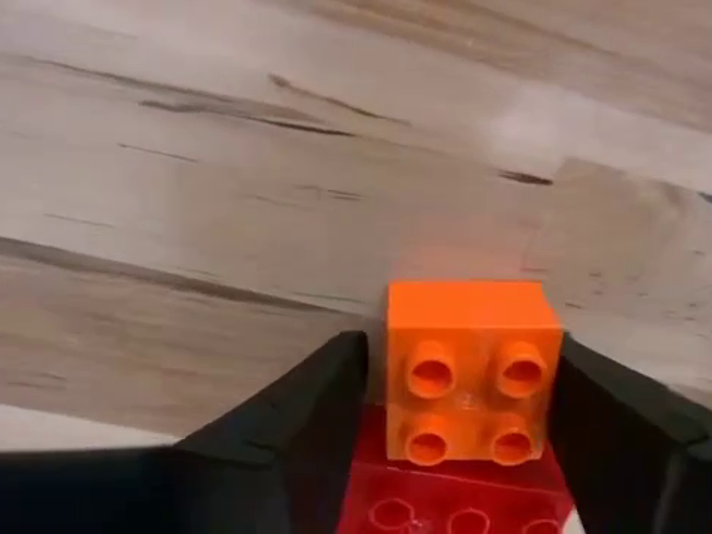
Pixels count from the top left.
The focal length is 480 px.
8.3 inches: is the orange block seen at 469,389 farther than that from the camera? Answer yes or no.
no
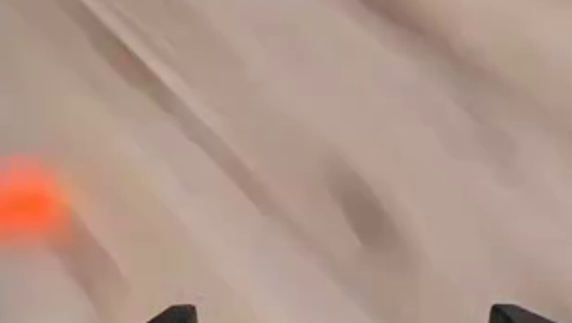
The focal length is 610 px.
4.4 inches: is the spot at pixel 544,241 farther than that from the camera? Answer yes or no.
yes
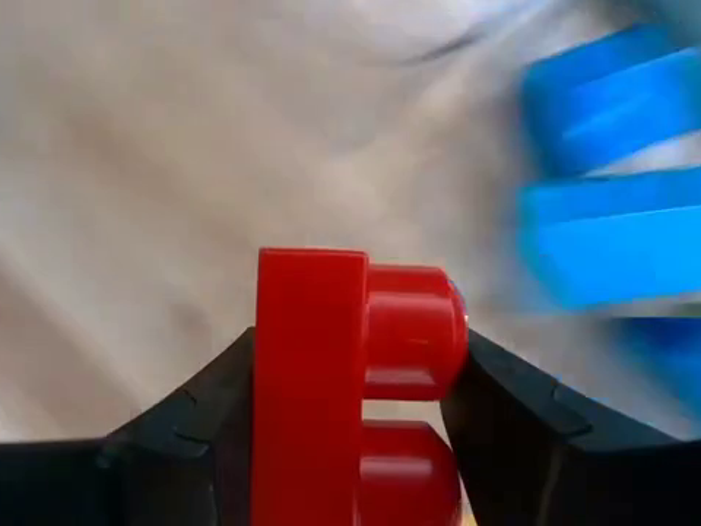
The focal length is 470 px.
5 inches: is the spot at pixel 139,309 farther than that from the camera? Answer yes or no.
yes
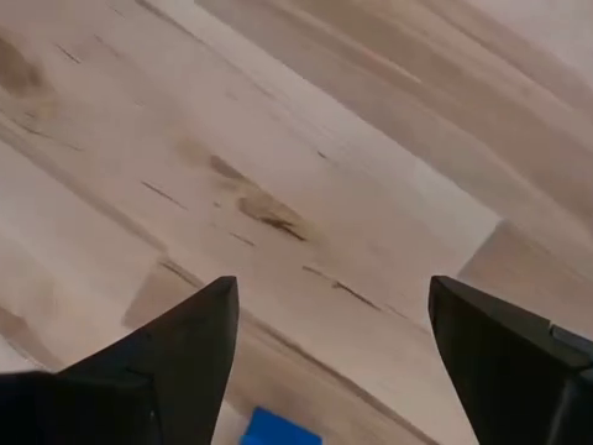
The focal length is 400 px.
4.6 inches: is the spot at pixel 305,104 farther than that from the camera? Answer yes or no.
yes
